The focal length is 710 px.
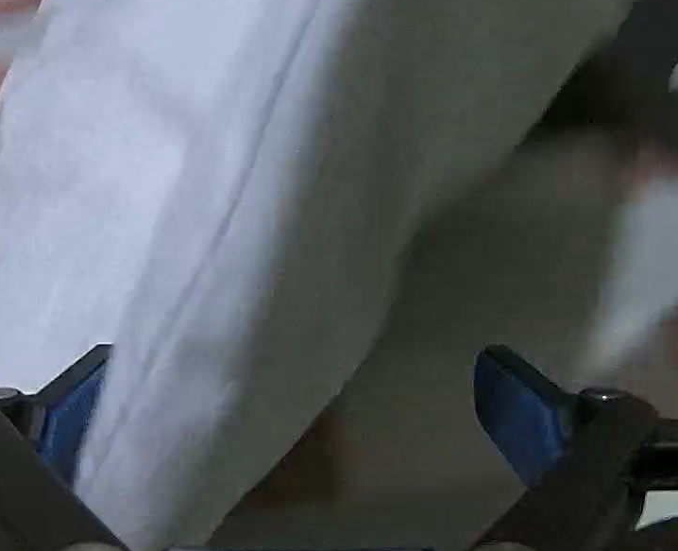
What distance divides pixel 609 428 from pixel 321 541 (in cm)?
14.0

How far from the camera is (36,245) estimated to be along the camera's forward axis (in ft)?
1.004

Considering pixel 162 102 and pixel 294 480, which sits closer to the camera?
pixel 294 480

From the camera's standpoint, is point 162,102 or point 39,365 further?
point 162,102

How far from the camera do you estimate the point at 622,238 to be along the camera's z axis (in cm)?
27.1

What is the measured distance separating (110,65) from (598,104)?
0.276m

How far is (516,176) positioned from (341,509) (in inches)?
6.36

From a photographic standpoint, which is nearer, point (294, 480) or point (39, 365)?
point (294, 480)

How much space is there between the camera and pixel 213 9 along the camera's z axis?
0.419 m

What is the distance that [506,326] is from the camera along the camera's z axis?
0.251 meters

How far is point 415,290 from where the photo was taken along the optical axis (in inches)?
10.44

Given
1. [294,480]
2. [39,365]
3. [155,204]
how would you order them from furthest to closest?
[155,204], [39,365], [294,480]

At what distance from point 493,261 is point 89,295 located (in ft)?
0.540

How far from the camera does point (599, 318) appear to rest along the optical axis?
0.248 metres

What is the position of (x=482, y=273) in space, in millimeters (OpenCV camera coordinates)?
(55, 0, 268)

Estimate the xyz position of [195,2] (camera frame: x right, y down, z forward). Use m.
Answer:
(-0.092, -0.176, 0.429)

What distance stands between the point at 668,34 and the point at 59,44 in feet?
1.238

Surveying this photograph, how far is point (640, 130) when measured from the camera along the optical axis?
310mm

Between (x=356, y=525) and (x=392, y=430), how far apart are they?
3.5cm

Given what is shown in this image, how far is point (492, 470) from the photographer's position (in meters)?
0.218

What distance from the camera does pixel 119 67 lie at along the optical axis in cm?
38.9

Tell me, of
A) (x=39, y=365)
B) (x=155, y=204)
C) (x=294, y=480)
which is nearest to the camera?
(x=294, y=480)

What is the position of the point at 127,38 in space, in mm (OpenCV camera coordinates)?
(-132, -146, 409)
